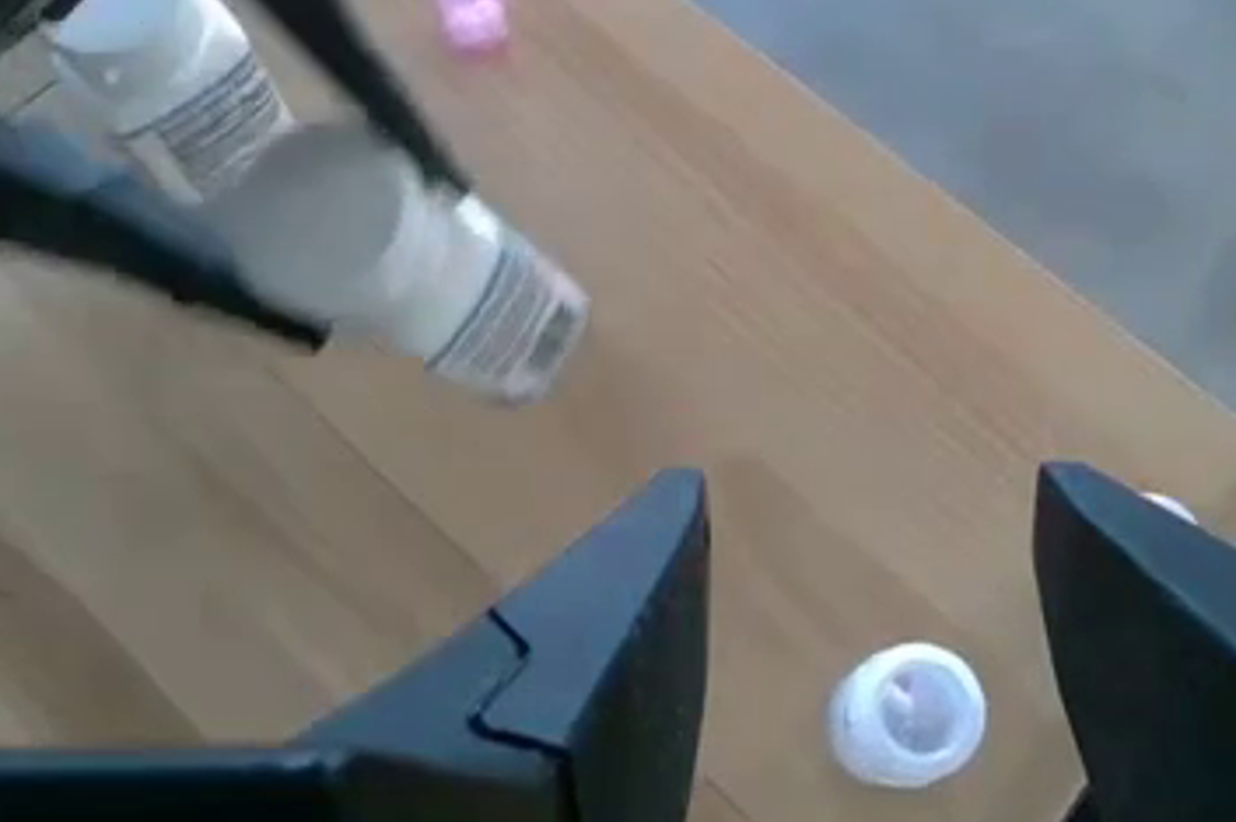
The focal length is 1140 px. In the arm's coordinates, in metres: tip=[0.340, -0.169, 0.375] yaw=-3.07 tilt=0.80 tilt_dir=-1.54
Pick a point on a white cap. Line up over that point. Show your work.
White cap: pixel (905, 711)
Going straight down, the gripper lands at: (779, 739)
Offset right in the picture ≈ 0.026 m
Offset up in the picture ≈ 0.000 m
Picture right, in the arm's axes = (cos(yaw), sin(yaw)) = (cos(-3.07), sin(-3.07)) = (-0.997, -0.072)
Picture up, in the arm's axes = (-sin(yaw), cos(yaw)) = (0.072, -0.997)
Move = offset right × picture right + offset up × picture up = 0.026 × (-0.997, -0.072) + 0.000 × (0.072, -0.997) = (-0.026, -0.002) m
Goal = tip + move = (0.340, -0.169) + (-0.026, -0.002) = (0.314, -0.171) m
Distance to move = √((-0.026)² + (-0.002)²) = 0.026 m
Already lined up (within 0.02 m)? 0.026 ≥ 0.02, so no
